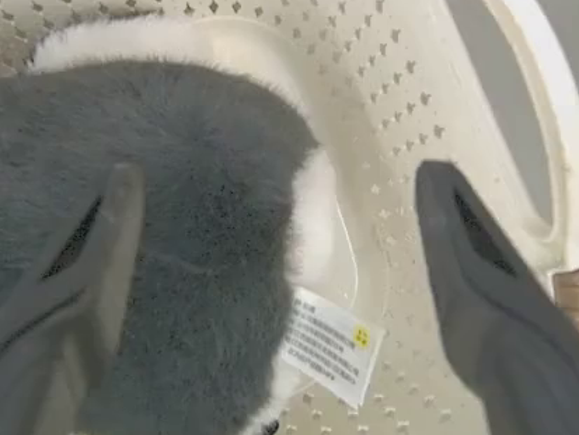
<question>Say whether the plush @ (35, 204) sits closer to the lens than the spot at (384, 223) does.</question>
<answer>Yes.</answer>
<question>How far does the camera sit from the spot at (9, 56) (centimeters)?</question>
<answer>About 31.2 cm.</answer>
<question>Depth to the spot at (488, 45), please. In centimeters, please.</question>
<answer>About 36.1 cm.</answer>
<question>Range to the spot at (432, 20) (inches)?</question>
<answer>About 8.7 in.</answer>
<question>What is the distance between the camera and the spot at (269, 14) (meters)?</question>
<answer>About 0.312 m.</answer>
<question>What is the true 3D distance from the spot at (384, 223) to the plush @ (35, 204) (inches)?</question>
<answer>About 6.2 in.</answer>
